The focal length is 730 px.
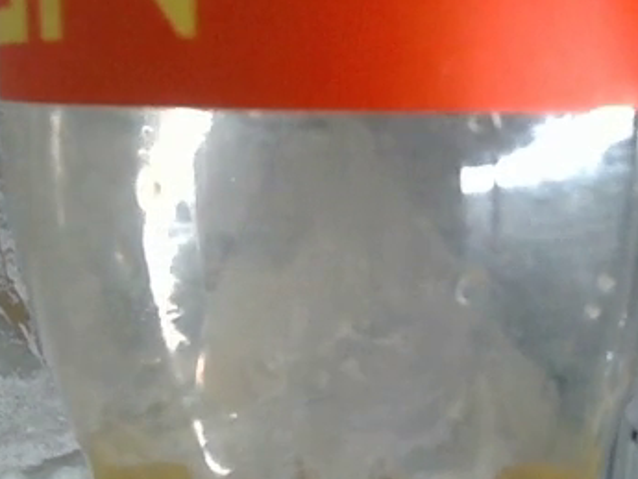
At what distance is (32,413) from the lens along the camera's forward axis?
0.995 ft

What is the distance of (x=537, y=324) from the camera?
6.2 centimetres

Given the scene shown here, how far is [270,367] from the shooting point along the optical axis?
61mm

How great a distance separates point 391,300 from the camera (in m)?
0.059

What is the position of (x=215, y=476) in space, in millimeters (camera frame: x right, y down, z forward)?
(-9, 21, 64)

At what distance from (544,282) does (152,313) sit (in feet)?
0.109

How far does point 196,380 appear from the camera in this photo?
0.204 ft

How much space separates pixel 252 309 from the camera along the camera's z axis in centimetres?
6.0

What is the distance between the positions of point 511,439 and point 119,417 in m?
0.035

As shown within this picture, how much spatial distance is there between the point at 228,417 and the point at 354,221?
0.020 m

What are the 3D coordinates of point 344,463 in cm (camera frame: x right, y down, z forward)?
(0.2, 1.9, 6.2)

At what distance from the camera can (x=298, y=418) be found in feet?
0.201

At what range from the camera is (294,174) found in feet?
0.186

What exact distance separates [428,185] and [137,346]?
29 millimetres

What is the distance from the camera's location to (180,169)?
0.189ft

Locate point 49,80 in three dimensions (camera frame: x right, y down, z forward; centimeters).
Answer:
(-2.2, -1.3, 5.8)
